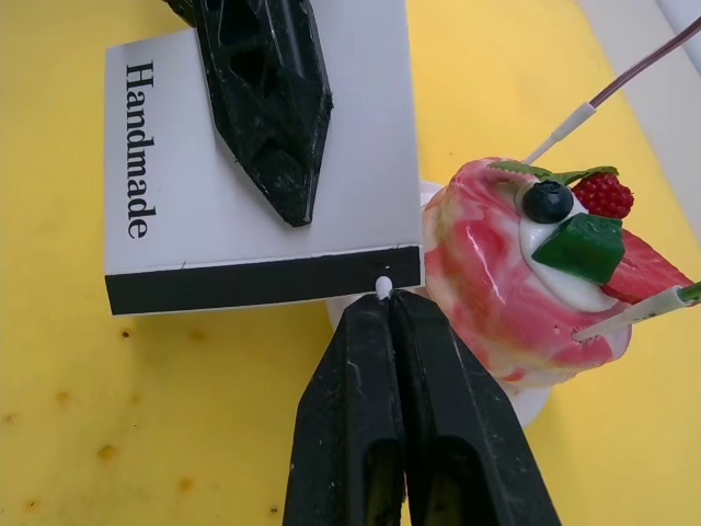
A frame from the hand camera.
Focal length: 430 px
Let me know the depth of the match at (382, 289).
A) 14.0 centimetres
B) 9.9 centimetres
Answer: B
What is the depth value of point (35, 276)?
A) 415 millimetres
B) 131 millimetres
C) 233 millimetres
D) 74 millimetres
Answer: B
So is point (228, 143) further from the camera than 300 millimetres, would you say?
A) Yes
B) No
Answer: B
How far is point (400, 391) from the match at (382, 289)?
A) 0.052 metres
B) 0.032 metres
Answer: B
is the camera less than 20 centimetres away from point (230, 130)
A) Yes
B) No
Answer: A
